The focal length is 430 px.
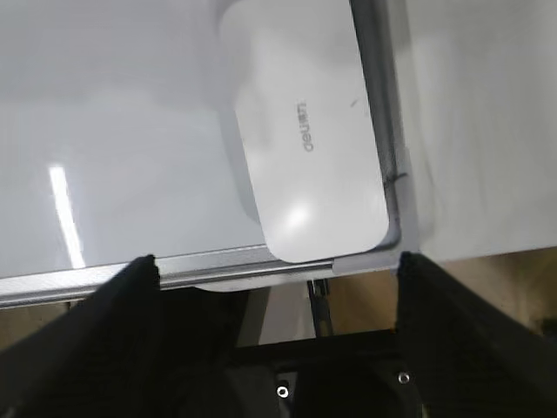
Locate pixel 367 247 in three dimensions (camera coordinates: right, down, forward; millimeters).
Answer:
(42, 27, 208)

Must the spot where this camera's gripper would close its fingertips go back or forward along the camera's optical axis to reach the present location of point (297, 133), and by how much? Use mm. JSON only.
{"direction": "forward", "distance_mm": 75}

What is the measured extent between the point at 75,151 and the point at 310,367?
0.185m

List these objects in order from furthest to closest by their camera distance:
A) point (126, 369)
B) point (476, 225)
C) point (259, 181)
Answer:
1. point (476, 225)
2. point (259, 181)
3. point (126, 369)

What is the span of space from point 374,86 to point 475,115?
57mm

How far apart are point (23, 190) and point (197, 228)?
4.09 inches

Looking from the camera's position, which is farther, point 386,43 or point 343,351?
point 343,351

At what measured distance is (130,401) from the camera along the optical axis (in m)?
0.101

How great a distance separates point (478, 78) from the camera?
224mm

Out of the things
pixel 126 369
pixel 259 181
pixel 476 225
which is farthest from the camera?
pixel 476 225

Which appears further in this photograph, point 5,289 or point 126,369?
point 5,289

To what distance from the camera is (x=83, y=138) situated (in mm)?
240

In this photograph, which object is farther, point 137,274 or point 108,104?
point 108,104

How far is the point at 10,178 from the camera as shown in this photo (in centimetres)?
24.8

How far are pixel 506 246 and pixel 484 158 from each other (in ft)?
0.166

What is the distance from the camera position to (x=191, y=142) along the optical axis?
23.5 centimetres

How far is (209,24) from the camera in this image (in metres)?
0.225

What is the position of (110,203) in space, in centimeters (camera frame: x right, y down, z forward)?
(-9.7, 0.6, 24.5)

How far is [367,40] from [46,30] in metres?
0.171

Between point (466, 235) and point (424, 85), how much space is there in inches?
3.37

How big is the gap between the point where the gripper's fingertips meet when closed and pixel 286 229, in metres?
0.086

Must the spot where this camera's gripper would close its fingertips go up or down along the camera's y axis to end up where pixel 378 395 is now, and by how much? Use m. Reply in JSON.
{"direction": "down", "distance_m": 0.084}

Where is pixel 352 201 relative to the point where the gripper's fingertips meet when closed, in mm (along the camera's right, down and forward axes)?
(35, -21, 80)

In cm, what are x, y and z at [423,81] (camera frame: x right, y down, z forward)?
(7.6, -5.9, 22.7)

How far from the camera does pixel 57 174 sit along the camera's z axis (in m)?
0.245

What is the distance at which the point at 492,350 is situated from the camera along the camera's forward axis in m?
0.074

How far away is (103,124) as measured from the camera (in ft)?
0.781
